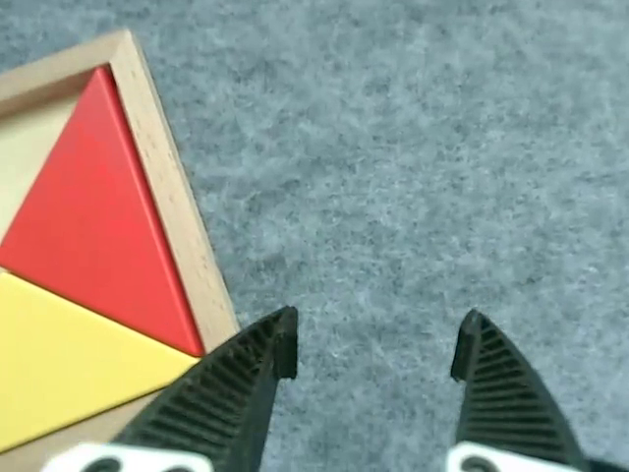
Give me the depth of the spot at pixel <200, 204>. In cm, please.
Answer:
The depth is 14.4 cm.
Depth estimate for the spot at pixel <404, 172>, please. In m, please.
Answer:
Close to 0.146 m.
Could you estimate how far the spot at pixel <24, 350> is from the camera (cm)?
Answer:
The depth is 12.8 cm.
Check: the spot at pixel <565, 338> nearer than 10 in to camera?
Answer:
yes
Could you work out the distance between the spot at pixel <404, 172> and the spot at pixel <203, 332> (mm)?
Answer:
~81 mm
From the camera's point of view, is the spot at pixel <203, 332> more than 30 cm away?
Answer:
no
